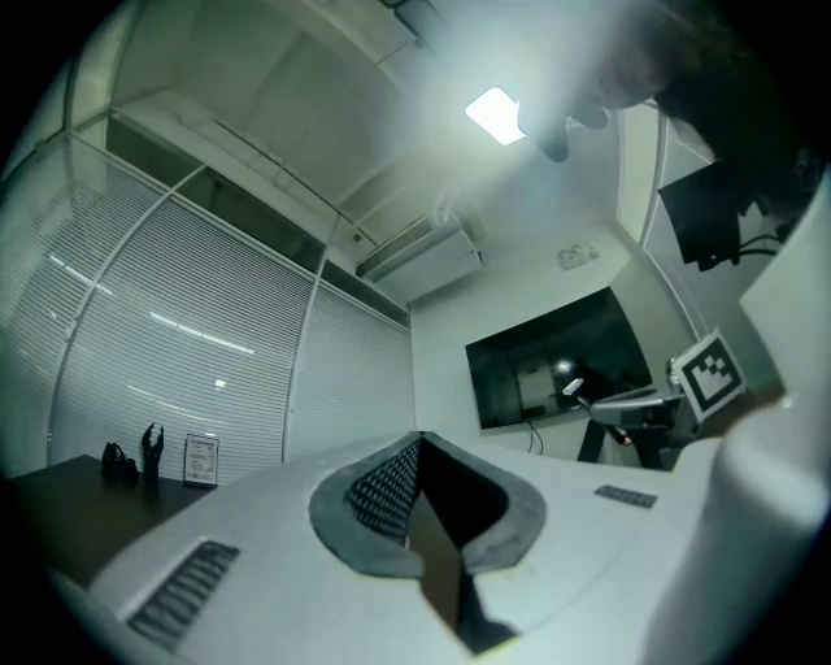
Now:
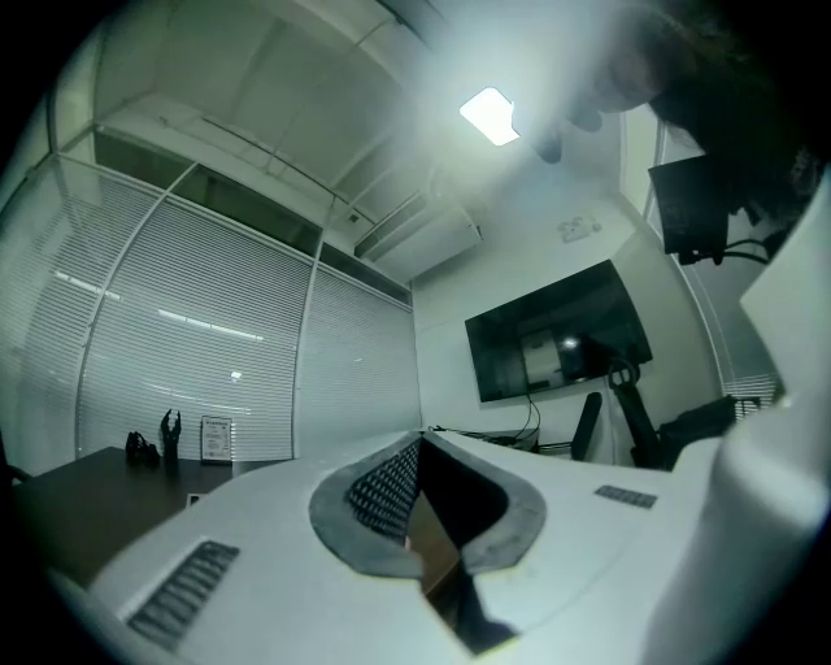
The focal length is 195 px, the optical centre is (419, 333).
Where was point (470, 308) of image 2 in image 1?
[469, 333]
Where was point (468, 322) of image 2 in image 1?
[468, 347]
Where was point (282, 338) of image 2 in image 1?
[277, 353]
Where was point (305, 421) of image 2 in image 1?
[297, 444]
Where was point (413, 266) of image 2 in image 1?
[413, 289]
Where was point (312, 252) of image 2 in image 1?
[313, 268]
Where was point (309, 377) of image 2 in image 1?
[303, 397]
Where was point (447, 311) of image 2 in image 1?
[445, 334]
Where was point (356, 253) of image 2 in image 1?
[358, 273]
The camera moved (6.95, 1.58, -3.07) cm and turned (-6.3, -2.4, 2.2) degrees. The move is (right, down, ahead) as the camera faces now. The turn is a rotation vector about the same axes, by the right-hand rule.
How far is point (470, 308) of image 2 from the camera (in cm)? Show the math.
Same point in image 1: (469, 333)
Lens distortion: small
With the camera's turn undone = (469, 333) rotated by (6.3, 2.4, -2.2) degrees = (478, 309)
Shift in x = 478 - 470 = 8 px, too small to triangulate
Estimated depth ≈ 204.5 cm
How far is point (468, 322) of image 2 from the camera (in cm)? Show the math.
Same point in image 1: (468, 347)
Lens distortion: small
With the camera's turn undone = (468, 347) rotated by (6.3, 2.4, -2.2) degrees = (477, 324)
Shift in x = 477 - 468 = 9 px, too small to triangulate
Estimated depth ≈ 172.6 cm
